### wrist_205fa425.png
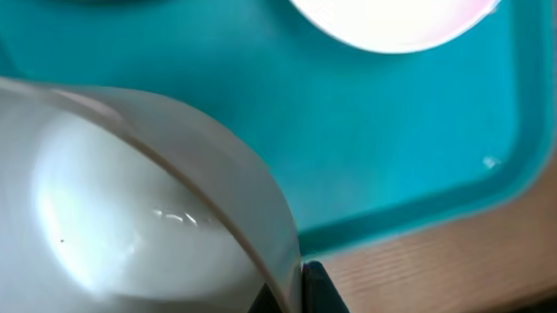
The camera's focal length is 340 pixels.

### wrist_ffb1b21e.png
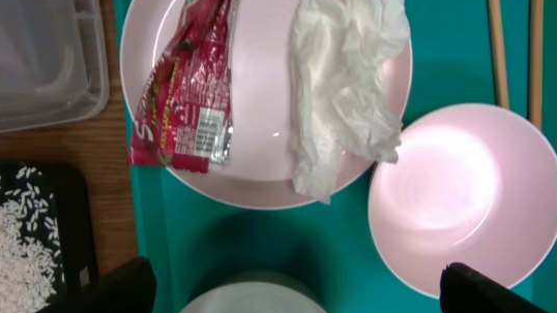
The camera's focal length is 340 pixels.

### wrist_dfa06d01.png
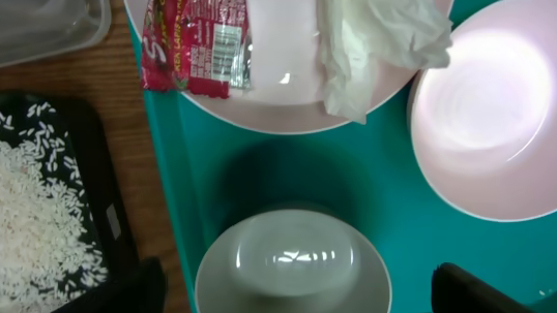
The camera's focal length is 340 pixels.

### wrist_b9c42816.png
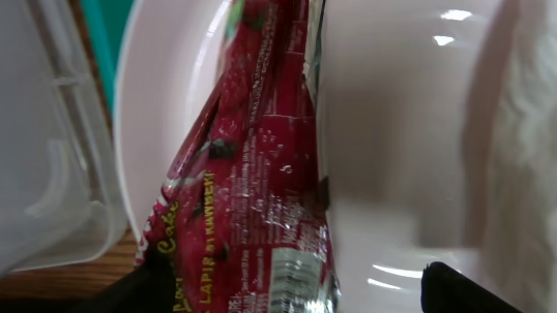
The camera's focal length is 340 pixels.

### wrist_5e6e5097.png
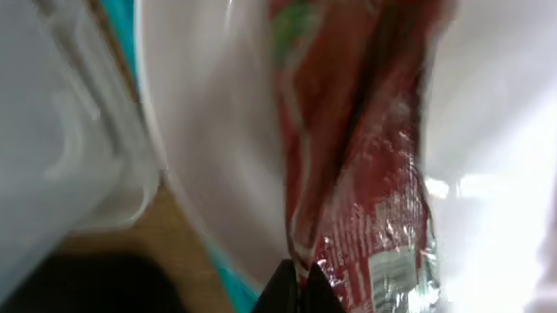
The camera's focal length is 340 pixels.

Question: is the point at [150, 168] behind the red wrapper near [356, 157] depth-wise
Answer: Yes

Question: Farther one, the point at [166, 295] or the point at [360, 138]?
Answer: The farther one is the point at [166, 295].

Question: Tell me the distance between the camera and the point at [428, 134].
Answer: The camera is 3.6 inches from the point at [428, 134].

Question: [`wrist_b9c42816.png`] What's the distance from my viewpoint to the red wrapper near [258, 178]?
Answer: Somewhere near 3.5 inches.

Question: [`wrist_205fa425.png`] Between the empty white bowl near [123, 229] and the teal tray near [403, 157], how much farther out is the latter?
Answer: 3.1 inches behind.

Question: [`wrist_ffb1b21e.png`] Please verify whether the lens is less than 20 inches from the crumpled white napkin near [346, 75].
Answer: Yes

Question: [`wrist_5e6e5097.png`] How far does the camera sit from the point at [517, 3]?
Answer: I'd estimate 2.8 inches.

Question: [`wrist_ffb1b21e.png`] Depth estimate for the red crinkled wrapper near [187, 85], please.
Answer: I'd say 8.8 inches.

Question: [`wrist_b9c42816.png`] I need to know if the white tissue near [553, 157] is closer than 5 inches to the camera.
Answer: Yes

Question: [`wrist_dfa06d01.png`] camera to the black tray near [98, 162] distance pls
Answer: It's 8.9 inches away.

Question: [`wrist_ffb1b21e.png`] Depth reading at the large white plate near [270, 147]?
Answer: The camera is 9.3 inches from the large white plate near [270, 147].

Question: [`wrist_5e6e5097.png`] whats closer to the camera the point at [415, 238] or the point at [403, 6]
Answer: The point at [403, 6].

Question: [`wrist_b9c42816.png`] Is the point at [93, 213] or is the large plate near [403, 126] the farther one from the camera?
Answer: The point at [93, 213], it's more distant.

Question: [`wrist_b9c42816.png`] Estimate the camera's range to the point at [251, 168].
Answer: I'd estimate 3.4 inches.

